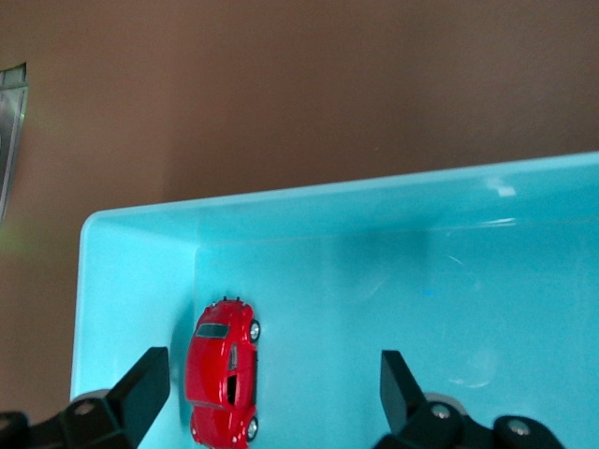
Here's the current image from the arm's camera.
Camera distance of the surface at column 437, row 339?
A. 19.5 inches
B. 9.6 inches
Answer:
B
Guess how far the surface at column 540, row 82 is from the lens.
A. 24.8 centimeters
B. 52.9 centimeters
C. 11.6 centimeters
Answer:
A
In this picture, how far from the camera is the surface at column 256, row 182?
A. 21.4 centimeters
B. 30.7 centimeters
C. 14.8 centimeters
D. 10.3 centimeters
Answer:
B
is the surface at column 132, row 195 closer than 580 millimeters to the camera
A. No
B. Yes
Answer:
B
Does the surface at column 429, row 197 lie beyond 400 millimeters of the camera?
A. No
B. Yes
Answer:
A
